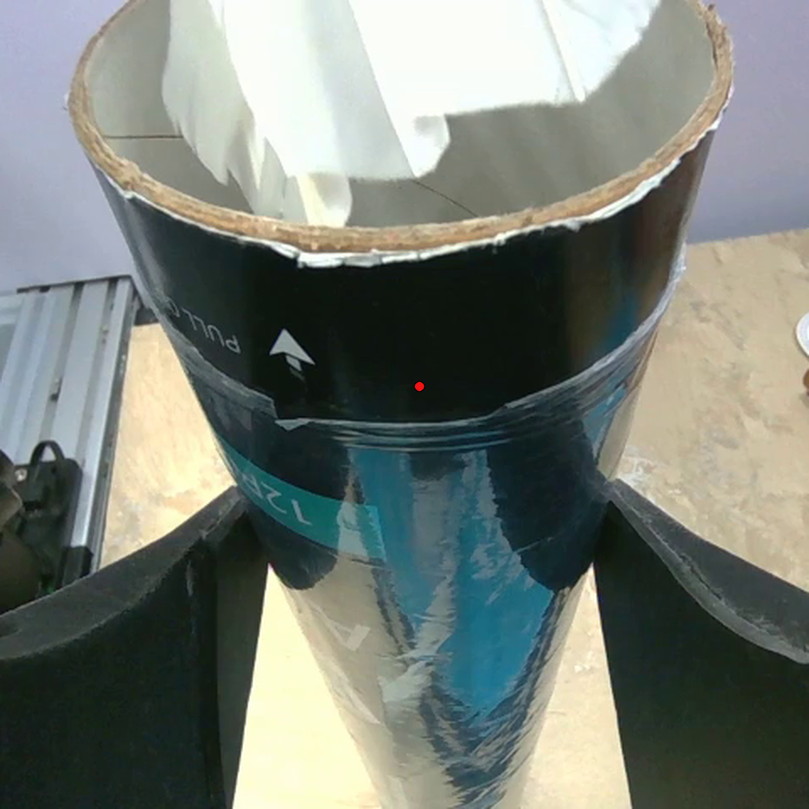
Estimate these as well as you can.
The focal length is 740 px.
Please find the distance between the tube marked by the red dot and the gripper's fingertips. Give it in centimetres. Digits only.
8.4
